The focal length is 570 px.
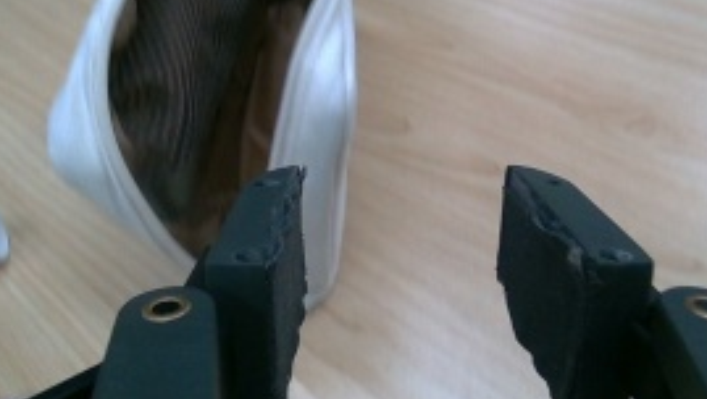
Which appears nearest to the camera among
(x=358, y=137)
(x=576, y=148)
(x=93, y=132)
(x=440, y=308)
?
(x=93, y=132)

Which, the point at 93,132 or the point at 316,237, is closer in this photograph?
the point at 93,132

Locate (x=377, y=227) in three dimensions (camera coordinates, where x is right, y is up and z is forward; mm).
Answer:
(10, -11, 240)

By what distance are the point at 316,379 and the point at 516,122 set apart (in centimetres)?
14.8

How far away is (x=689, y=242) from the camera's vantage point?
0.711 feet

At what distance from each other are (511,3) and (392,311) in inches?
8.05

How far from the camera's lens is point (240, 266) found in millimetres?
70

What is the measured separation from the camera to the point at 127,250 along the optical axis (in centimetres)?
24.9

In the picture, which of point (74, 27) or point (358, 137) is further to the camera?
point (74, 27)

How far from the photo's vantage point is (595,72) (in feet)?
0.922

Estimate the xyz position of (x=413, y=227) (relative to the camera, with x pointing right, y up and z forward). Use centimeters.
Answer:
(2.5, -1.1, 23.7)

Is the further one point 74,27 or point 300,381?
point 74,27

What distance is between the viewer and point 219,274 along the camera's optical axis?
71mm

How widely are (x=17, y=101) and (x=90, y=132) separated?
22.0 centimetres

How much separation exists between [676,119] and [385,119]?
0.133 m

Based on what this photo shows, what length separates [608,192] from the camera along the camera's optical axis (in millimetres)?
235

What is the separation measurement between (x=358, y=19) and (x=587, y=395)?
0.959 feet

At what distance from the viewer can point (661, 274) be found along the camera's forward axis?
21.0 cm

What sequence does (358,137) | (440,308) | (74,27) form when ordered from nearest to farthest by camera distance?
(440,308), (358,137), (74,27)

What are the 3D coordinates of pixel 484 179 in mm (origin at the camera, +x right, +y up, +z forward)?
(57, 9, 248)

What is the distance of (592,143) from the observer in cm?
25.3

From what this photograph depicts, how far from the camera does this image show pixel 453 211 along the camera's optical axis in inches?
9.44

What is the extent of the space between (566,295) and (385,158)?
0.192m
